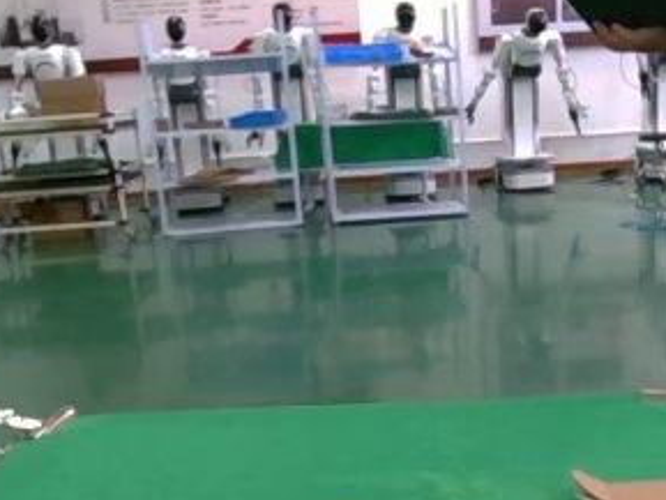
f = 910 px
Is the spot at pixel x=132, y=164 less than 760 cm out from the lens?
Yes

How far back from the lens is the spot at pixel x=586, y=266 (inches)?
Around 167 in.

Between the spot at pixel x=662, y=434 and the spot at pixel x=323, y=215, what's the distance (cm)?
Roughly 494 cm in a straight line.

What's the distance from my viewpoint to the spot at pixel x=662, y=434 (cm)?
Roughly 69 cm.

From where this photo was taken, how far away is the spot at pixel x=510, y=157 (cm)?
The depth is 601 cm.

